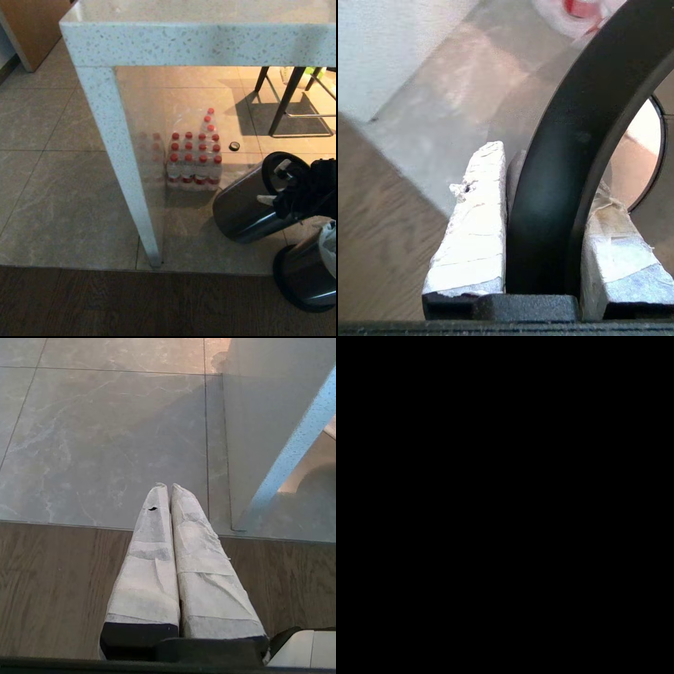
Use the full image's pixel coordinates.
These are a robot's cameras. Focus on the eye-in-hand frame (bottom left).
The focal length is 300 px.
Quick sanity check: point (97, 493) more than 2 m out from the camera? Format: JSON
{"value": false}
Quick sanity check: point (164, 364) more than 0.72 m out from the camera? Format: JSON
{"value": true}
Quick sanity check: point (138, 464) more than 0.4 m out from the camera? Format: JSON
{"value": true}
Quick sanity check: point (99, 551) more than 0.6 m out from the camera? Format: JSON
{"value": true}
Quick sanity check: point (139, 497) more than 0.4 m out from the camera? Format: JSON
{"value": true}
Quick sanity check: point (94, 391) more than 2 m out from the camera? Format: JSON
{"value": false}
